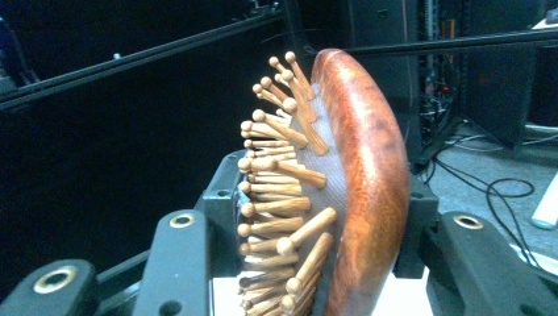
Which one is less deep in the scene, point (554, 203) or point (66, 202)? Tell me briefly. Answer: Point (66, 202) sits closer.
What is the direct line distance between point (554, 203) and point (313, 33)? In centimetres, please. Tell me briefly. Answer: Looks like 122.6 centimeters.
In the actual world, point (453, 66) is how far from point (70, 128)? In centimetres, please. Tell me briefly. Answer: 184.3 centimeters
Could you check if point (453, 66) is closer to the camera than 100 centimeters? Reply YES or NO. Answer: NO
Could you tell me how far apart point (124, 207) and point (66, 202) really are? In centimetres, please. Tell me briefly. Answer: It comes to 17.6 centimeters.
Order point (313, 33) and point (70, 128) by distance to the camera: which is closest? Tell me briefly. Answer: Should be point (70, 128).
